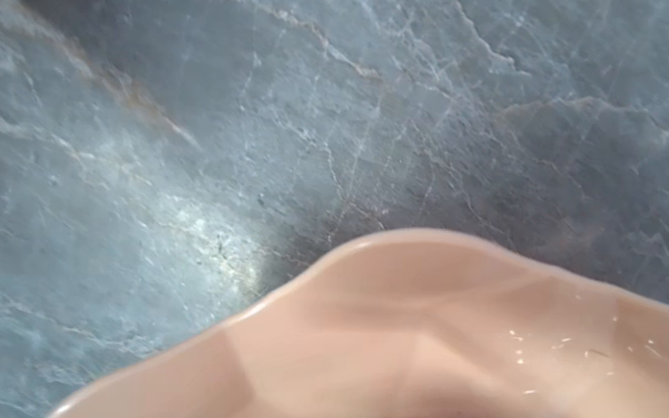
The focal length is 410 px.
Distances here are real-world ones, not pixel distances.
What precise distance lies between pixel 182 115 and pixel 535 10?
0.129 meters

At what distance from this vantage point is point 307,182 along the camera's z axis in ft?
0.532

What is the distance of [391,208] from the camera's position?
15.6 centimetres

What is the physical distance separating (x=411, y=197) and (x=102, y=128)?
115 mm

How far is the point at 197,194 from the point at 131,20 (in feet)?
0.192

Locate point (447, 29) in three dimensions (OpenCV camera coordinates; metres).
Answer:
(0.040, -0.057, 0.140)

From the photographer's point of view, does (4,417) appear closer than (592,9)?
No

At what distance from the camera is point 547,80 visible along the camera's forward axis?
13.4 centimetres

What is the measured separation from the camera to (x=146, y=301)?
0.188m

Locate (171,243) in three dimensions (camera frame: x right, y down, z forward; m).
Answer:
(-0.061, 0.013, 0.180)

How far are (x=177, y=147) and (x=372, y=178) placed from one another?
0.238 feet

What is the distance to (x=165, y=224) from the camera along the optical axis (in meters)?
0.179

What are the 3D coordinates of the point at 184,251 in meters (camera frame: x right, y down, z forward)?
(-0.056, 0.016, 0.179)

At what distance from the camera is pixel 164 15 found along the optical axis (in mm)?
163

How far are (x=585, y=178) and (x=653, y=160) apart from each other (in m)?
0.025

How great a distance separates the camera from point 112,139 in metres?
0.177

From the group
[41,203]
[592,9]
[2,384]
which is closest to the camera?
[592,9]

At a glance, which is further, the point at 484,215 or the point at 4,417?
the point at 4,417

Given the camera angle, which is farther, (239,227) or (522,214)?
(239,227)

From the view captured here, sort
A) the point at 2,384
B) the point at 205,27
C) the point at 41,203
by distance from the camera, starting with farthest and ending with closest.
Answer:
the point at 2,384 > the point at 41,203 > the point at 205,27

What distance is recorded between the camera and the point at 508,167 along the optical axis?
14.3 cm

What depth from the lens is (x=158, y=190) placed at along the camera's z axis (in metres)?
0.177

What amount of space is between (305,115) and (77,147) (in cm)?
8.7
